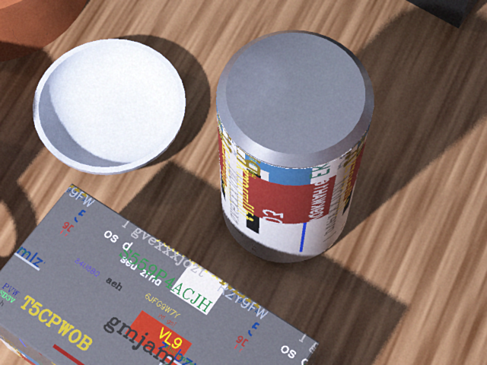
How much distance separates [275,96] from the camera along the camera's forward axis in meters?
0.40

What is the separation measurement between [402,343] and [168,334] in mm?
133

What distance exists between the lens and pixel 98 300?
421 millimetres

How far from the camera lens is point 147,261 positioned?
1.404 feet

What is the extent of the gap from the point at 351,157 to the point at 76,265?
0.421 ft

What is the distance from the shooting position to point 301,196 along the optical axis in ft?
1.38

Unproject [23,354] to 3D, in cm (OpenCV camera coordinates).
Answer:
(-10.4, 8.1, 46.2)

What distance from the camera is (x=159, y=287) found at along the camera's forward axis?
1.388 feet

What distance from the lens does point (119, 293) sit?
422mm

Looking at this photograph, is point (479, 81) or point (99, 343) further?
point (479, 81)

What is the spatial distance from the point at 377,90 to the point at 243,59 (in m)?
0.15

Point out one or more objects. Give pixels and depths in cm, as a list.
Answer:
- bowl [109, 106]: 53.7 cm

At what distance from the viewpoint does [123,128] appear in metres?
0.53

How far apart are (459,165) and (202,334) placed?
7.45 inches

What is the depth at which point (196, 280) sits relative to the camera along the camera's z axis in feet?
1.39

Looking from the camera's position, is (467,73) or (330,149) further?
(467,73)

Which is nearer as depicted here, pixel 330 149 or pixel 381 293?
pixel 330 149

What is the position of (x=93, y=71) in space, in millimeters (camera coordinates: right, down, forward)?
(-83, -62, 541)
